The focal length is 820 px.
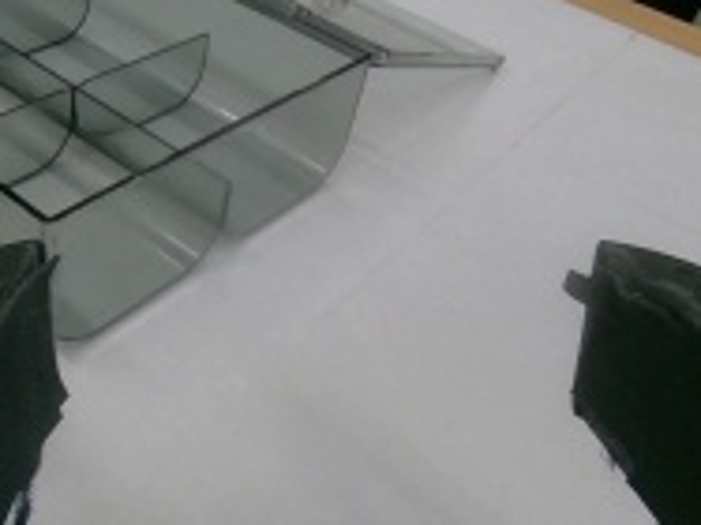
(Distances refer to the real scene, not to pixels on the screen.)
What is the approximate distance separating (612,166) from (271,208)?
5.63 inches

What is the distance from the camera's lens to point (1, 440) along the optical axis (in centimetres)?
7.7

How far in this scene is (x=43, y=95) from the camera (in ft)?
0.789

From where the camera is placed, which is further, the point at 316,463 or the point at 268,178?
the point at 268,178

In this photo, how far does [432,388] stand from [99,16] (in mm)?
191

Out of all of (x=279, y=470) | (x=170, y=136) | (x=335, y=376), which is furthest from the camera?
(x=170, y=136)

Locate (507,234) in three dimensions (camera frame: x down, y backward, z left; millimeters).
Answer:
(-9, -270, -49)

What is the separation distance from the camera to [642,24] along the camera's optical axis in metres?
0.481

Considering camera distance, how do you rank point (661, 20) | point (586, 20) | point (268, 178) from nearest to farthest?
point (268, 178), point (586, 20), point (661, 20)

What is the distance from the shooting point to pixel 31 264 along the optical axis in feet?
0.291

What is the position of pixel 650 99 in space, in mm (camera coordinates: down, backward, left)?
(-70, -368, -127)

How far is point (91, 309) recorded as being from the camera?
190 mm

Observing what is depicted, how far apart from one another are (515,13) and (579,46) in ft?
0.122

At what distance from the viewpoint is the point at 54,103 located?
0.783 ft

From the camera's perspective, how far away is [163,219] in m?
0.194

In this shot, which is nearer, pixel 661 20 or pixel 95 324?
pixel 95 324

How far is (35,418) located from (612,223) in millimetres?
237

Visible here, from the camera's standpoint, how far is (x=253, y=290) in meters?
0.223

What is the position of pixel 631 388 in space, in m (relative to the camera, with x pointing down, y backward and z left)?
(0.014, -0.092, -0.030)

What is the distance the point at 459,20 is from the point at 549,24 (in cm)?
4.9

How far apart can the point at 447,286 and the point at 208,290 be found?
0.071 meters

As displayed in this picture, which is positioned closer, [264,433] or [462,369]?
[264,433]

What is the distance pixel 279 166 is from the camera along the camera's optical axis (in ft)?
0.761
